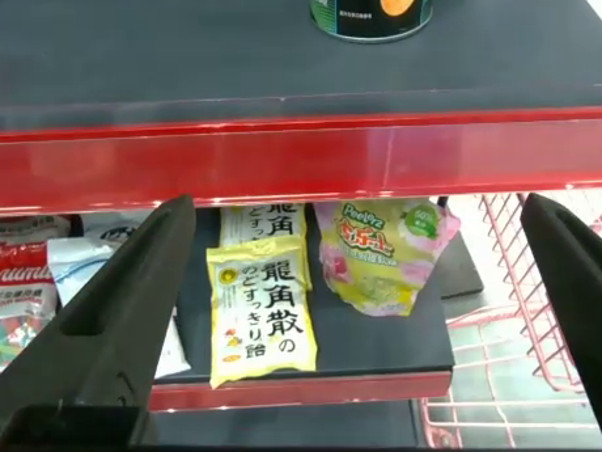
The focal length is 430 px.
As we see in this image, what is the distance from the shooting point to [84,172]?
0.742 feet

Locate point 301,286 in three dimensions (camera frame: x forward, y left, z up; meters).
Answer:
(0.504, -0.001, -0.071)

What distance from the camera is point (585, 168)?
0.745ft

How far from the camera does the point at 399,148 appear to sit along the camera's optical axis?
221 millimetres

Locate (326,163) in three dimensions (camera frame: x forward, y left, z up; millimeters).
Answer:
(226, -14, 33)

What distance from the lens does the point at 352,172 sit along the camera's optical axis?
0.760 ft

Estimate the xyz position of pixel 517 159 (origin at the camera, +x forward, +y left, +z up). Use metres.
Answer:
(0.224, -0.117, 0.036)

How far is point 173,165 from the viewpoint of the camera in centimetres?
22.5

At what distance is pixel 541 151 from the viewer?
0.220 m

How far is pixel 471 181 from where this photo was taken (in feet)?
0.770

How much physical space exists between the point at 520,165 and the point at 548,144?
0.017 meters

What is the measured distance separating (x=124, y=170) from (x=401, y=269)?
303 mm

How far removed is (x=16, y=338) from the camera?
1.549ft

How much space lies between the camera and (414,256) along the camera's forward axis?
434 mm
